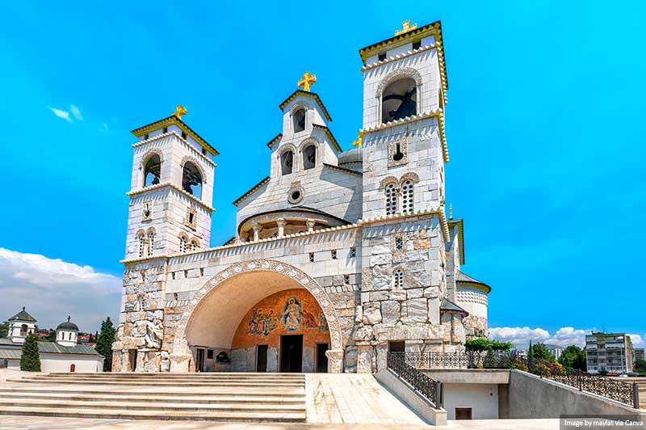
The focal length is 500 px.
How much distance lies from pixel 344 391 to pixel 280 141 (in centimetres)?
1647

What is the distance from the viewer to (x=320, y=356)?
23062mm

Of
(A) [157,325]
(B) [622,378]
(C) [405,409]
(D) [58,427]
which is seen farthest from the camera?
(A) [157,325]

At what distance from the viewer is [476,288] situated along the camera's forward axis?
1159 inches

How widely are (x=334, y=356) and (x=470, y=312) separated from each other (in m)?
12.2

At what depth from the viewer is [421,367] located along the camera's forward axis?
17094 millimetres

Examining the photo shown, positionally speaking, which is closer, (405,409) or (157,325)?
(405,409)

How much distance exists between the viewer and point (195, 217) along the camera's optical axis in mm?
28391

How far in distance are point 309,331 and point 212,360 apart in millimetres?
5417

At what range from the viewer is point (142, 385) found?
16516 millimetres

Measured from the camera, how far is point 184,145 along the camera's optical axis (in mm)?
28156

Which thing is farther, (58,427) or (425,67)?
(425,67)

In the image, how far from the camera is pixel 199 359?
24250 mm

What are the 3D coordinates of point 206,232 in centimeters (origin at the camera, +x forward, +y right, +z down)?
(2927, -689, 102)

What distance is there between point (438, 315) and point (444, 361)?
1676 mm

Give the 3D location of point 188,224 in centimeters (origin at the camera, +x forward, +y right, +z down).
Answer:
(2764, -749, 52)

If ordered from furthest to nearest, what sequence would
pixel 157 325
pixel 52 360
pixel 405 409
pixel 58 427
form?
pixel 52 360 > pixel 157 325 > pixel 405 409 > pixel 58 427

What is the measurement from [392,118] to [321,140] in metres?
3.92

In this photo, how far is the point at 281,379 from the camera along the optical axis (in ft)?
51.3

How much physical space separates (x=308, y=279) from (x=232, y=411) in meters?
9.92

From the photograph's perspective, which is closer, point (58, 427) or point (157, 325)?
point (58, 427)

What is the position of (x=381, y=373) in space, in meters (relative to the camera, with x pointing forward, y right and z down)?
(16.28, 1.92, 5.21)

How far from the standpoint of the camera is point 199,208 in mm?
28859
